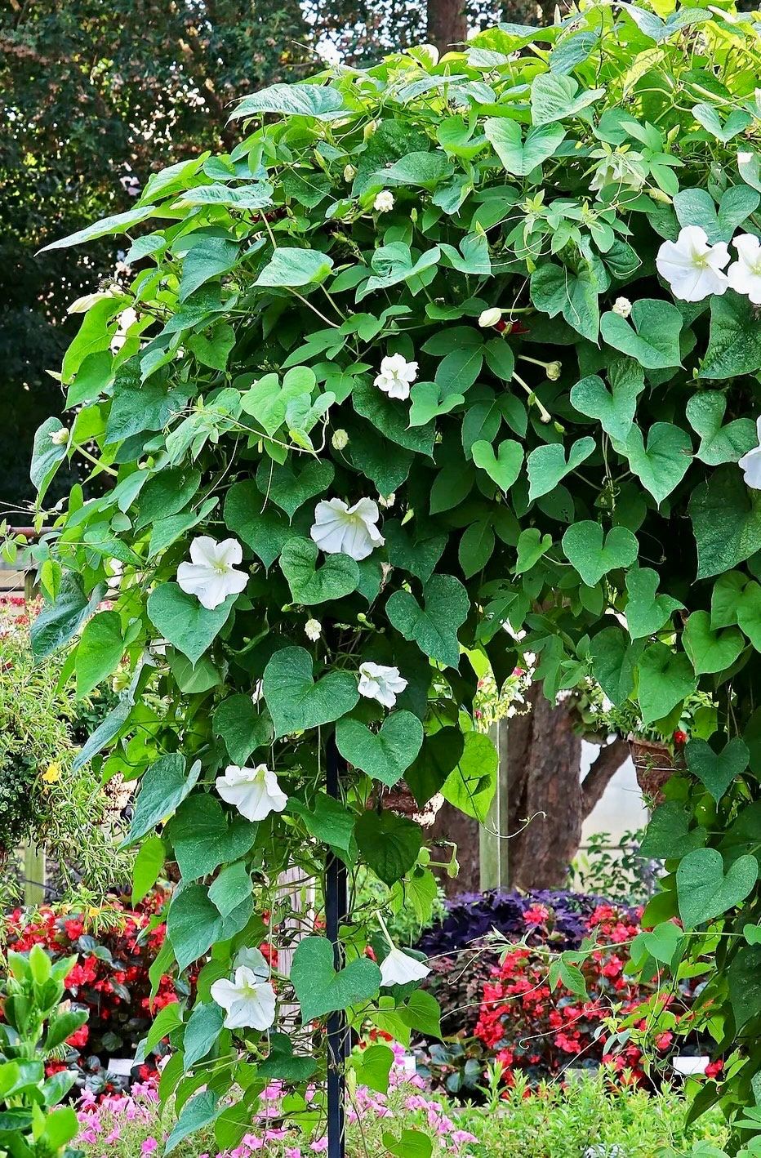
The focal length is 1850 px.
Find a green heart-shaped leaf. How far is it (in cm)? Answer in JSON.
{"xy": [304, 692], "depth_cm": 329.5}
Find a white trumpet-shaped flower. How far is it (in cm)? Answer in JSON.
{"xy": [212, 571], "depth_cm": 330.4}
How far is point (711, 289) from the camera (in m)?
3.222
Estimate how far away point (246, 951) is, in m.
3.398
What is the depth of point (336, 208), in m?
3.299
